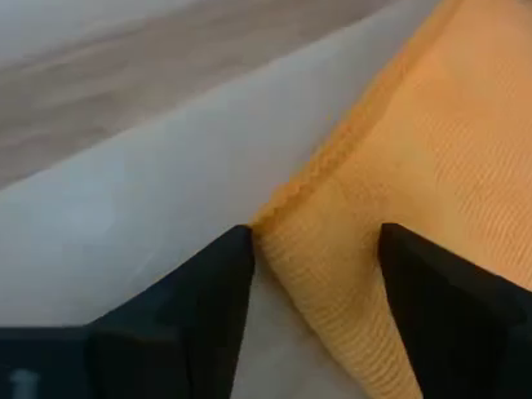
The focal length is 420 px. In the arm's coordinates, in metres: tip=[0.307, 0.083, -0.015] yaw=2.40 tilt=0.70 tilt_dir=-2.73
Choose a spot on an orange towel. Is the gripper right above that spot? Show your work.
Orange towel: pixel (502, 147)
Spot straight below the gripper: (311, 244)
Gap right in the picture: about 0.064 m
Gap up in the picture: about 0.032 m
Picture right, in the arm's axes = (cos(yaw), sin(yaw)) = (cos(2.40), sin(2.40)) = (-0.737, 0.675)
Picture up, in the arm's axes = (-sin(yaw), cos(yaw)) = (-0.675, -0.737)
Move = gap right * picture right + gap up * picture up = 0.064 * (-0.737, 0.675) + 0.032 * (-0.675, -0.737) = (-0.069, 0.020) m
Goal = tip + move = (0.307, 0.083) + (-0.069, 0.020) = (0.238, 0.103) m
Length of the move = sqrt((-0.069)^2 + 0.020^2) = 0.072 m
Lined up (within 0.02 m)? 0.072 >= 0.02, so no
